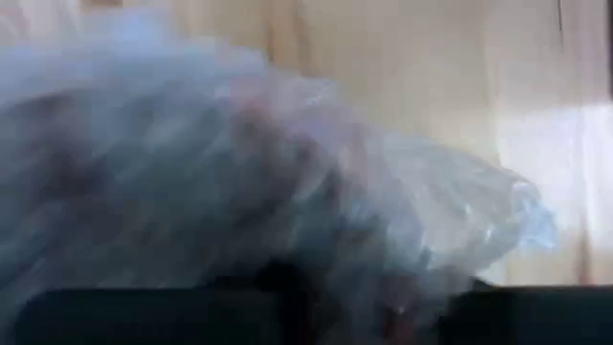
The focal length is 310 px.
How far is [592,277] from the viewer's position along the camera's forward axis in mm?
166

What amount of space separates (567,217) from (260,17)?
0.592 feet

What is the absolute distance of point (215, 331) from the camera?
3.5 cm

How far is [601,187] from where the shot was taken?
158 mm

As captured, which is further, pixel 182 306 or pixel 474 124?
pixel 474 124

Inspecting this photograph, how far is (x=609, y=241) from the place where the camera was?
164 millimetres

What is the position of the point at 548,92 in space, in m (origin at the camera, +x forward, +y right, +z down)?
(0.147, 0.116, -0.039)

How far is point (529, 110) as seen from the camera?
0.148 metres

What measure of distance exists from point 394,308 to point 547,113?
140 mm

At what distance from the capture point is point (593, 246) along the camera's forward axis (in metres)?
0.163

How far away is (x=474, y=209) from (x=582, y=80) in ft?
0.270

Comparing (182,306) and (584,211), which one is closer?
(182,306)

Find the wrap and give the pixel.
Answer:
(288, 163)

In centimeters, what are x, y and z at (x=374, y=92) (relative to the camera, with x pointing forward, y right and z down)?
(14.0, 3.0, -3.7)

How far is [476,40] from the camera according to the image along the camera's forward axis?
0.459 feet

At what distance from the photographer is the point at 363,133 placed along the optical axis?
0.431 ft

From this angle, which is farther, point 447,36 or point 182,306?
point 447,36
